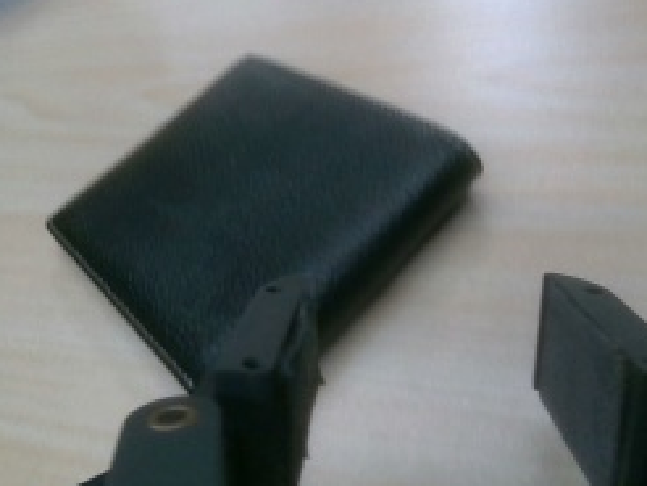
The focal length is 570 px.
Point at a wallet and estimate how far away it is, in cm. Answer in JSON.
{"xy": [293, 179], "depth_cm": 17.4}
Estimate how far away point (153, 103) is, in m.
0.228
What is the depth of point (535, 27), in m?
0.191
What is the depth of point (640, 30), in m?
0.181
